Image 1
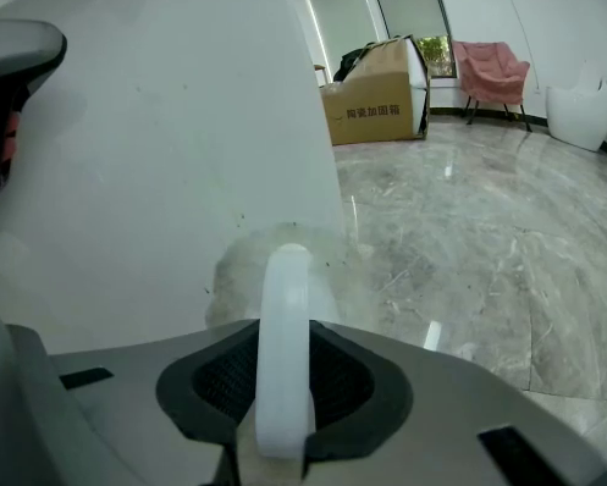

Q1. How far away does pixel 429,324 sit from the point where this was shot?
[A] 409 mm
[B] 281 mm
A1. [B] 281 mm

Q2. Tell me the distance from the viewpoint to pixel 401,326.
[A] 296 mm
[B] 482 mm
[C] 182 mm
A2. [A] 296 mm

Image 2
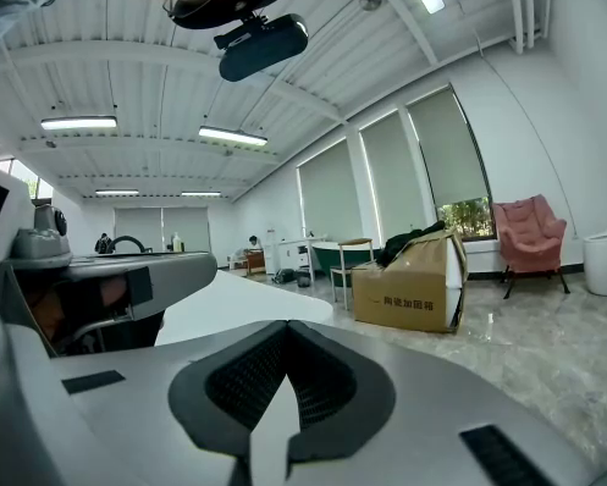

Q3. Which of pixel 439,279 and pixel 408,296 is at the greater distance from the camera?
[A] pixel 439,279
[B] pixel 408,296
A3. [B] pixel 408,296

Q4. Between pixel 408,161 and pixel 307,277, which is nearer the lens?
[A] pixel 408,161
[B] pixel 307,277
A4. [A] pixel 408,161

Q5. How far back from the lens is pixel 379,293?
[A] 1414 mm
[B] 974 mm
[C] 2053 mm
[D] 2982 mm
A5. [A] 1414 mm

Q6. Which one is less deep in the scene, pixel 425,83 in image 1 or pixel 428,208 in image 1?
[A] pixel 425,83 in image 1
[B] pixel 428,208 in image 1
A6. [B] pixel 428,208 in image 1

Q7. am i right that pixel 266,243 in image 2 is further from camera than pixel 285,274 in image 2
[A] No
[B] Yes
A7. [B] Yes

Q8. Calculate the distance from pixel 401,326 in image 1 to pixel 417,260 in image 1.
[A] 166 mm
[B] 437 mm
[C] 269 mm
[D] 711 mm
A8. [A] 166 mm

